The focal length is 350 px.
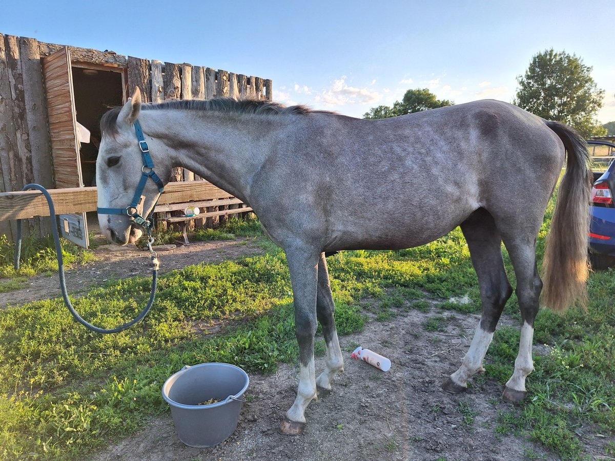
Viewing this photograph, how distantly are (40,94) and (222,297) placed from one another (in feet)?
17.4

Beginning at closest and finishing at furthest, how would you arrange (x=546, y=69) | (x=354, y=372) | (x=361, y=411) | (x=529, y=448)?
(x=529, y=448) → (x=361, y=411) → (x=354, y=372) → (x=546, y=69)

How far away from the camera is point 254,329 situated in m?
3.92

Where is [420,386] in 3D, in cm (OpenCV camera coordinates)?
(99, 137, 307)

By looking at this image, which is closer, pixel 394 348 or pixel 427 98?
pixel 394 348

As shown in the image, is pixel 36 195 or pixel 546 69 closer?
pixel 36 195

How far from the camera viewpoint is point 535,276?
2.96 metres

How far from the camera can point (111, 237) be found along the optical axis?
2498 mm

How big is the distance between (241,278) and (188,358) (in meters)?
2.10

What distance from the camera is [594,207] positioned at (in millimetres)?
5000

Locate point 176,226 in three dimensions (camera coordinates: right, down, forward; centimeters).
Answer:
(-307, -9, 820)

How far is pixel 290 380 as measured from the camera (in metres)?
3.15

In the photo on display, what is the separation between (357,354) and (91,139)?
11.1 meters

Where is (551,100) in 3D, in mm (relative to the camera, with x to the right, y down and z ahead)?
(24493, -13058, 35188)

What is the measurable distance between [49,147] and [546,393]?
27.3 ft

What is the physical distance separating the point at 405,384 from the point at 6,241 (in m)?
6.87

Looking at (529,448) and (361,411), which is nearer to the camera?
(529,448)

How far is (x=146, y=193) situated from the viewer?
252cm

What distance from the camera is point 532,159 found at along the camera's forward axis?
272cm

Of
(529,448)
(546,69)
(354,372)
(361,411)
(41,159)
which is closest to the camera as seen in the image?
(529,448)

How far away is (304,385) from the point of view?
8.73 ft

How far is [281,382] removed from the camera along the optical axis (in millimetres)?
3127

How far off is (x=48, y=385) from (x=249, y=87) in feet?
27.0
